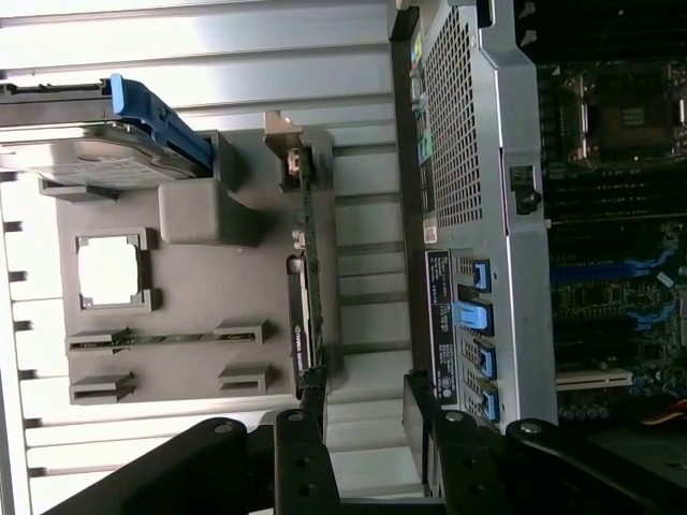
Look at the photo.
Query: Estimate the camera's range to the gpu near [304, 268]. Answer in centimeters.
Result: 26.0
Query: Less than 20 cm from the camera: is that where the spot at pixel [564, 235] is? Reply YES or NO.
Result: NO
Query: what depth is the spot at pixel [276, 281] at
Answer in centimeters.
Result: 33.3
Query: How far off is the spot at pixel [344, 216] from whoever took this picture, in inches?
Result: 13.3
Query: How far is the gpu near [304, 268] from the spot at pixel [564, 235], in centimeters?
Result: 20.3
